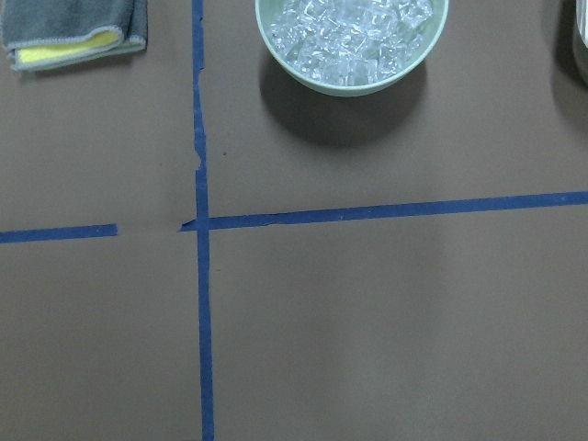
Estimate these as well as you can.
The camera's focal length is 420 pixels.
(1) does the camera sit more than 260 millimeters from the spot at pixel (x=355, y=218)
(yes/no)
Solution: yes
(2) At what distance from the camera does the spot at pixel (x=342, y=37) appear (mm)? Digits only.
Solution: 315
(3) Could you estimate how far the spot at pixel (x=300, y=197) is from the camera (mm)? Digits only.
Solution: 341
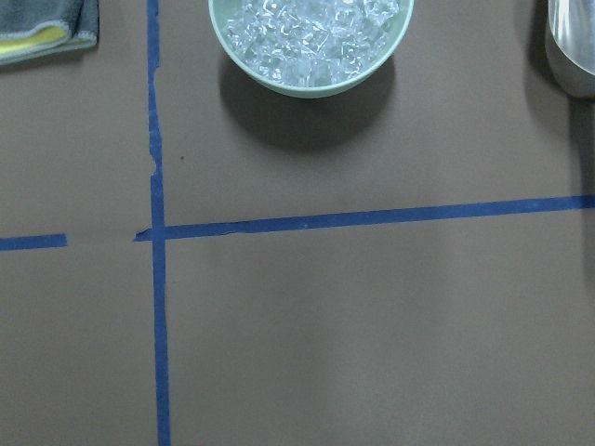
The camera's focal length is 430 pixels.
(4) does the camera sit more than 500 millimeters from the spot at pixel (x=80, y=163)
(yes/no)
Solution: no
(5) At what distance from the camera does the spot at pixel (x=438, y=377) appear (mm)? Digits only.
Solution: 308
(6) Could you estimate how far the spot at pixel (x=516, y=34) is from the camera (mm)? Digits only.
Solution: 330
